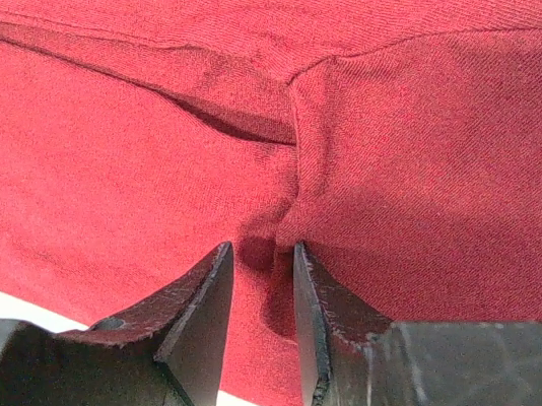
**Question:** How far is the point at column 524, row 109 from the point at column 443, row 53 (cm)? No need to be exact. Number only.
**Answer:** 3

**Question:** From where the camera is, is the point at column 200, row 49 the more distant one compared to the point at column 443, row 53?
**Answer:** Yep.

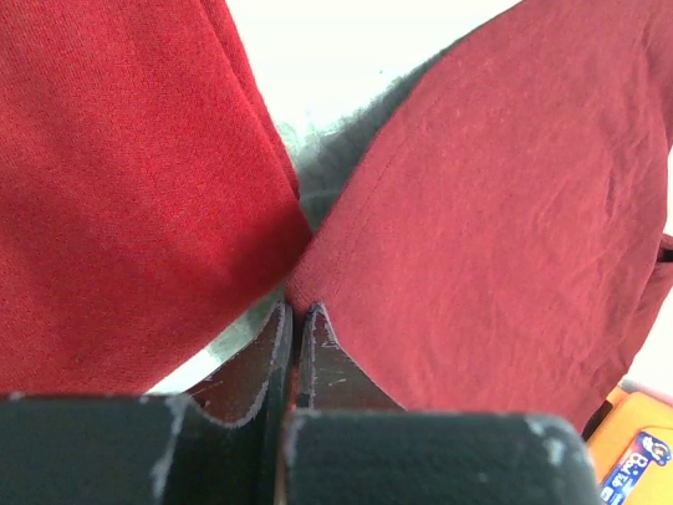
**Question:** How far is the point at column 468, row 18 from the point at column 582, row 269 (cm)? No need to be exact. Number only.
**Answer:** 26

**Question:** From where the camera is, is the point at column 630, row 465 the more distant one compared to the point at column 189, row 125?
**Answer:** Yep.

